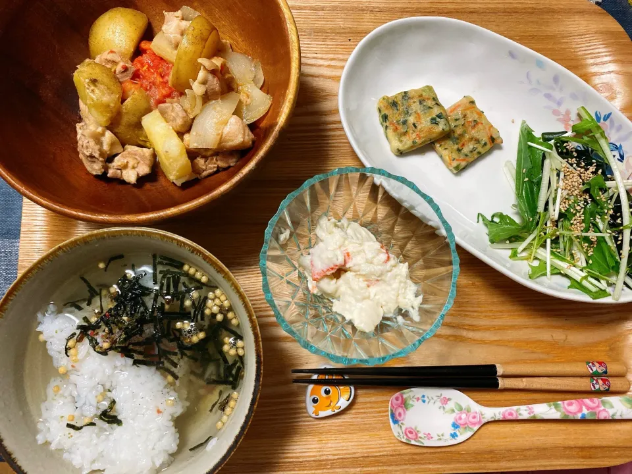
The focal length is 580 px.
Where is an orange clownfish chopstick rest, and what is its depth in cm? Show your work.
Pixel: (328, 396)
Edge pixels: (307, 406), (351, 386)
Size in the image = sqrt((351 - 307)^2 + (406 - 386)^2) = 48 px
Real size ≈ 3.2 cm
Distance from the camera = focal length * real size / size in the image = 580 * 3.2 / 48 = 38.7 cm
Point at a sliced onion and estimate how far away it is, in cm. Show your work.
Pixel: (212, 121)
Edge pixels: (193, 147), (234, 92)
Size in the image = sqrt((234 - 193)^2 + (147 - 92)^2) = 69 px
Real size ≈ 4.2 cm
Distance from the camera = focal length * real size / size in the image = 580 * 4.2 / 69 = 35.3 cm
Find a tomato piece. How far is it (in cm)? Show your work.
Pixel: (153, 76)
Edge pixels: (140, 43), (163, 103)
Size in the image = sqrt((163 - 140)^2 + (103 - 43)^2) = 64 px
Real size ≈ 4.1 cm
Distance from the camera = focal length * real size / size in the image = 580 * 4.1 / 64 = 37.2 cm
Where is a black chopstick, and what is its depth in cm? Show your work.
Pixel: (484, 368)
Edge pixels: (291, 371), (626, 368)
Size in the image = sqrt((626 - 291)^2 + (371 - 368)^2) = 335 px
Real size ≈ 23.0 cm
Distance from the camera = focal length * real size / size in the image = 580 * 23.0 / 335 = 39.8 cm
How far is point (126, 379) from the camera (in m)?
0.362
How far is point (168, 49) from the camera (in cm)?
37.0
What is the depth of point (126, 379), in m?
0.362
